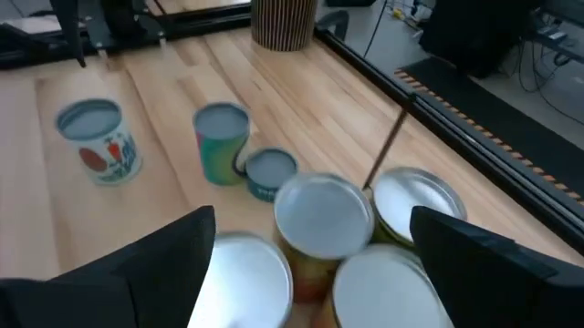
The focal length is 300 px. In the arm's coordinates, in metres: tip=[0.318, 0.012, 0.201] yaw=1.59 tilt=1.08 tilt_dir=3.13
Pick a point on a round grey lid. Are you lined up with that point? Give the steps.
Round grey lid: pixel (408, 188)
Going straight down, the gripper lands at: (297, 290)
Offset right in the image ≈ 0.085 m
Offset up in the image ≈ 0.077 m
Image right, in the arm's axes = (cos(yaw), sin(yaw)) = (cos(1.59), sin(1.59)) = (-0.019, 1.000)
Image up, in the arm's axes = (-sin(yaw), cos(yaw)) = (-1.000, -0.019)
Move = offset right · image right + offset up · image up = 0.085 · (-0.019, 1.000) + 0.077 · (-1.000, -0.019) = (-0.079, 0.084) m
Target = tip + move = (0.318, 0.012) + (-0.079, 0.084) = (0.239, 0.096) m
Length of the move = √((-0.079)² + 0.084²) = 0.115 m
Lined up (within 0.02 m)? 0.115 ≥ 0.02, so no
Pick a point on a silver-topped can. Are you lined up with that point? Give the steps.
Silver-topped can: pixel (89, 123)
Going straight down, the gripper lands at: (297, 290)
Offset right in the image ≈ -0.221 m
Offset up in the image ≈ 0.186 m
Image right, in the arm's axes = (cos(yaw), sin(yaw)) = (cos(1.59), sin(1.59)) = (-0.019, 1.000)
Image up, in the arm's axes = (-sin(yaw), cos(yaw)) = (-1.000, -0.019)
Move = offset right · image right + offset up · image up = -0.221 · (-0.019, 1.000) + 0.186 · (-1.000, -0.019) = (-0.182, -0.225) m
Target = tip + move = (0.318, 0.012) + (-0.182, -0.225) = (0.136, -0.213) m
Length of the move = √((-0.182)² + (-0.225)²) = 0.289 m
Lined up (within 0.02 m)? 0.289 ≥ 0.02, so no
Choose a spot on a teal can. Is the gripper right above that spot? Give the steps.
Teal can: pixel (222, 118)
Going straight down, the gripper lands at: (297, 290)
Offset right in the image ≈ -0.082 m
Offset up in the image ≈ 0.215 m
Image right, in the arm's axes = (cos(yaw), sin(yaw)) = (cos(1.59), sin(1.59)) = (-0.019, 1.000)
Image up, in the arm's axes = (-sin(yaw), cos(yaw)) = (-1.000, -0.019)
Move = offset right · image right + offset up · image up = -0.082 · (-0.019, 1.000) + 0.215 · (-1.000, -0.019) = (-0.213, -0.086) m
Target = tip + move = (0.318, 0.012) + (-0.213, -0.086) = (0.105, -0.074) m
Length of the move = √((-0.213)² + (-0.086)²) = 0.230 m
Lined up (within 0.02 m)? 0.230 ≥ 0.02, so no
